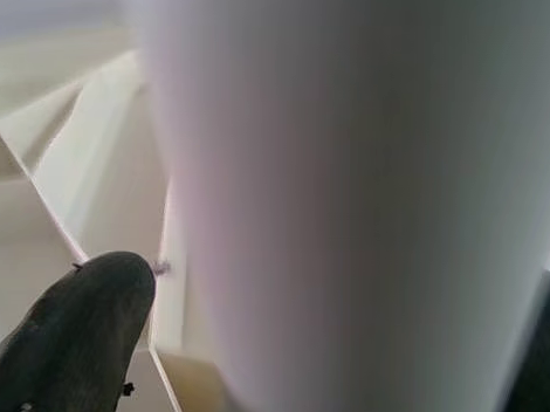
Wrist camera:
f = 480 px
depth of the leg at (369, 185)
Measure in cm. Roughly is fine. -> 5 centimetres
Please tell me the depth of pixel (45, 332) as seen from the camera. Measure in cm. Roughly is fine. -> 6 centimetres
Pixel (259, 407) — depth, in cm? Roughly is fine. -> 6 centimetres
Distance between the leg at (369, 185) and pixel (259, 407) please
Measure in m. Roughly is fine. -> 0.04 metres
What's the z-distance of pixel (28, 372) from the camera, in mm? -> 58 millimetres
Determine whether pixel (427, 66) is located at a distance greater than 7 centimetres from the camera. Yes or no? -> no
